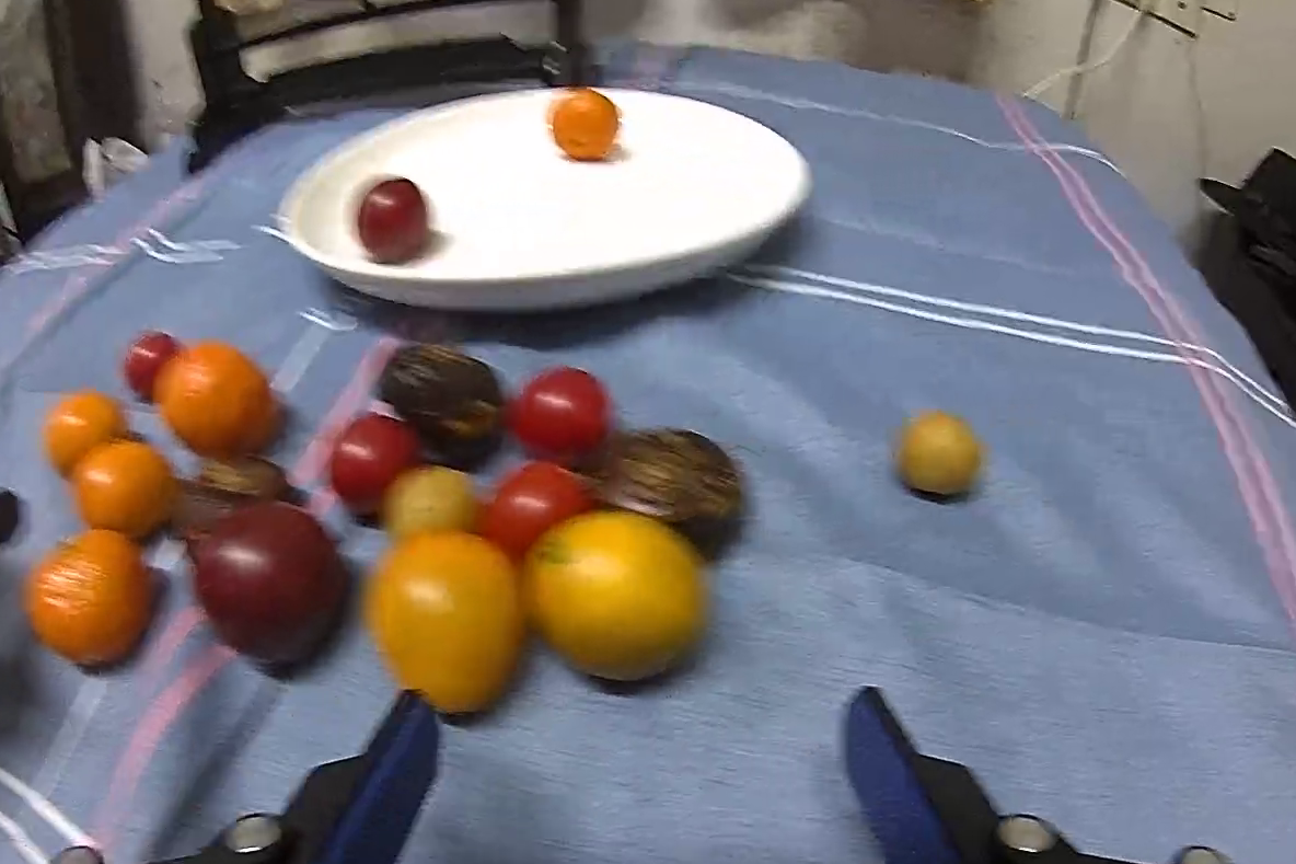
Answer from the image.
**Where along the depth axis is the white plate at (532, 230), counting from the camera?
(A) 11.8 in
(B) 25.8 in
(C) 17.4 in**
(A) 11.8 in

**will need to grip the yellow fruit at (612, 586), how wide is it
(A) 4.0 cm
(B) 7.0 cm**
(A) 4.0 cm

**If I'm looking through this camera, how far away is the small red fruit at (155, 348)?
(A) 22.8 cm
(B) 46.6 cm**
(A) 22.8 cm

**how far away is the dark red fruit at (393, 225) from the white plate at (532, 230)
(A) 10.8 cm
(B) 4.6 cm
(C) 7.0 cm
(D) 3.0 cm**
(C) 7.0 cm

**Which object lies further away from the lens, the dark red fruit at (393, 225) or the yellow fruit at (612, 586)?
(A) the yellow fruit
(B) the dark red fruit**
(B) the dark red fruit

